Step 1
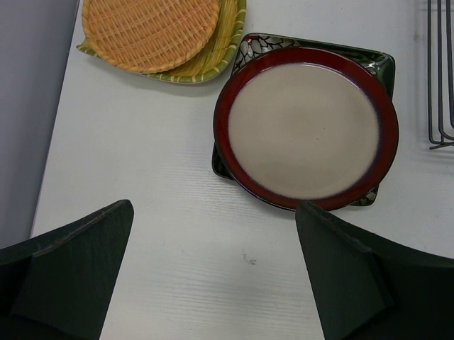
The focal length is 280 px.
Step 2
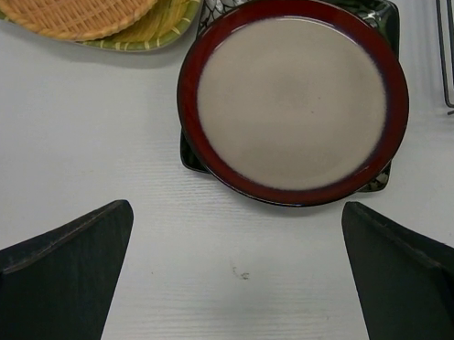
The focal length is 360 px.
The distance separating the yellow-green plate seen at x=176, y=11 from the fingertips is 26.7 centimeters.
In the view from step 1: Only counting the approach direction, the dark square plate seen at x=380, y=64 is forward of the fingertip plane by 22.7 centimeters.
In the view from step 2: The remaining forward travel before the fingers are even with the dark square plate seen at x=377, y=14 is 24.8 centimeters.
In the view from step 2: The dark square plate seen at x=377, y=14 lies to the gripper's right.
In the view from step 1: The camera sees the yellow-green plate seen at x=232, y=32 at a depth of 34.9 centimeters.
